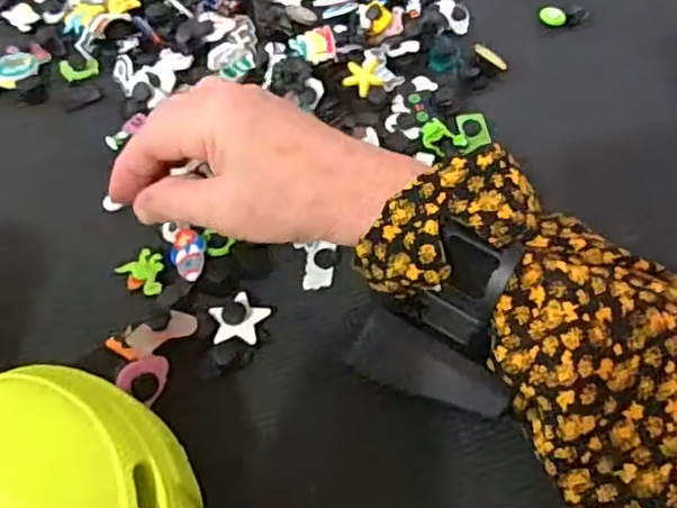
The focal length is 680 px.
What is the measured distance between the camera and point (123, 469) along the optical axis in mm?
248

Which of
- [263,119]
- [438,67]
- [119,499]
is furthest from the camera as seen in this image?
[438,67]

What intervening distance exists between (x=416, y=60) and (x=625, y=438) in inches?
10.59

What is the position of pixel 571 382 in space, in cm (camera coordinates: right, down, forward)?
(9.0, 4.8, 26.5)

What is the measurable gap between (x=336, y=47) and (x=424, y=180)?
7.87 inches

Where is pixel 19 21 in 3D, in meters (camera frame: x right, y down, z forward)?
(-0.220, -0.164, 0.476)

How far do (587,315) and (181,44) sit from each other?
319 millimetres

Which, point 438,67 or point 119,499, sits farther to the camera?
point 438,67

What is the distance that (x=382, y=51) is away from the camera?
438 mm

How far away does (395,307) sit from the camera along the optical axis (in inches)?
11.79

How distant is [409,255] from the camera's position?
0.274m

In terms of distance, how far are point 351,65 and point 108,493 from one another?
283 mm

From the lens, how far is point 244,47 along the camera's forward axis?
45.0 cm

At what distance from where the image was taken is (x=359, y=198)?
0.931 ft

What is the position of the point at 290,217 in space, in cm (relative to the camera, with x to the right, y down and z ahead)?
(-1.9, -1.7, 29.1)

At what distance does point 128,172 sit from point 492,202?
168 millimetres

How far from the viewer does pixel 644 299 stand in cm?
27.4

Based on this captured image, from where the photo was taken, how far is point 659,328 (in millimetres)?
268

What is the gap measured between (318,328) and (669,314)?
0.162 meters

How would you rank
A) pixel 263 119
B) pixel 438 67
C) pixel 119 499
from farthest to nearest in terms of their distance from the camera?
pixel 438 67
pixel 263 119
pixel 119 499

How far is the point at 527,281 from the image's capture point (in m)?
0.276

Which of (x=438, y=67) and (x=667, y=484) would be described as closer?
(x=667, y=484)
